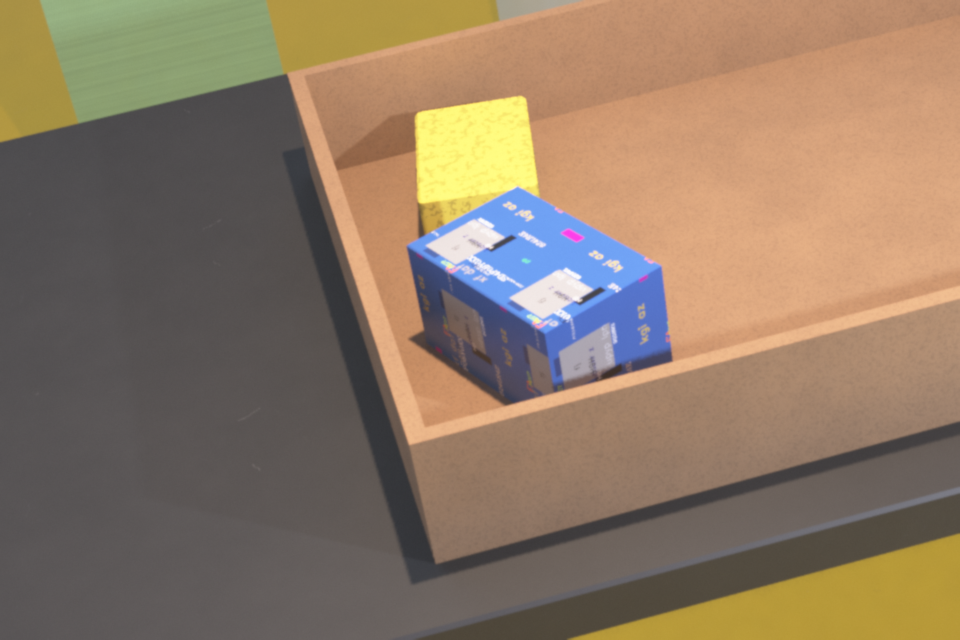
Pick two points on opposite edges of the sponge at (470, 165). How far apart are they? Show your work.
Actual size ≈ 7.1 cm
Opposite edges: (417, 174), (534, 155)
Size in pixels = √((534 − 417)² + (174 − 155)²) = 119 px
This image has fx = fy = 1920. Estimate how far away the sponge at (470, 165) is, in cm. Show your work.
Distance from the camera = focal length × actual size ÷ size in pixels = 1920 × 7.1 ÷ 119 = 114.6 cm
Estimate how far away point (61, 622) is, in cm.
93.6
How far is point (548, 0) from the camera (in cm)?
239.4
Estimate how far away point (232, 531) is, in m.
0.97
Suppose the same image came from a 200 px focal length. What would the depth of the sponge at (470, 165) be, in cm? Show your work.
Distance from the camera = focal length × actual size ÷ size in pixels = 200 × 7.1 ÷ 119 = 11.9 cm
